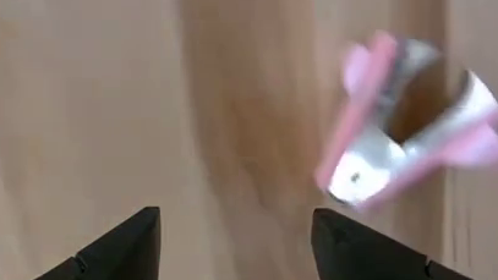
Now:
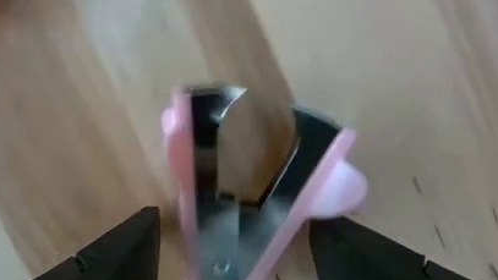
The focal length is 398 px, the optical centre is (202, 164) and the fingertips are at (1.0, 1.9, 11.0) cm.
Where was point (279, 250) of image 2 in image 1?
[411, 180]
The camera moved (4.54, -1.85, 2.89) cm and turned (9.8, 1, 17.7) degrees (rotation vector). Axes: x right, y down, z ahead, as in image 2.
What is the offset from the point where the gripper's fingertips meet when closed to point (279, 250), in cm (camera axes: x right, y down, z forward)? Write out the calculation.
In image 1: (411, 180)
Lens distortion: small
With the camera's turn undone = (411, 180) rotated by (-9.8, -1, -17.7) degrees = (409, 184)
Disparity in x = 409 - 279 = 130 px
Pixels from centre = 409 - 202 = 207 px
Depth = (focal length * move right - pixels from centre * move ahead) / disparity = (398 * 4.54 - 207 * 2.89) / 130 = (1806.92 - 598.23) / 130 = 1208.69 / 130 = 9.3 cm
Right of the camera = (x - centre x) * depth / focal length = (279 - 202) * 9.3 / 398 = 1.8 cm
Down from the camera = (y - centre y) * depth / focal length = (250 - 164) * 9.3 / 398 = 2.0 cm
From the fingertips = (right, down, depth) - fingertips = (1.8, 2.0, 9.3) - (1.0, 1.9, 11.0) = (0.8, 0.1, -1.7) cm
Between the fingers? yes
